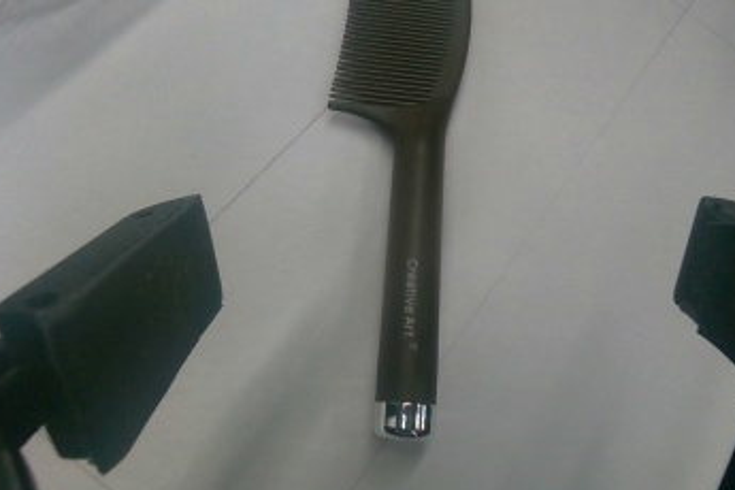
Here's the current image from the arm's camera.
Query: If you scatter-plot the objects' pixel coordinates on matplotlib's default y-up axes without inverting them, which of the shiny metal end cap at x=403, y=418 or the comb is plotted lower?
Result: the comb
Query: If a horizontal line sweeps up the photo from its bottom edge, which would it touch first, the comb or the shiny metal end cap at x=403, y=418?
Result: the shiny metal end cap
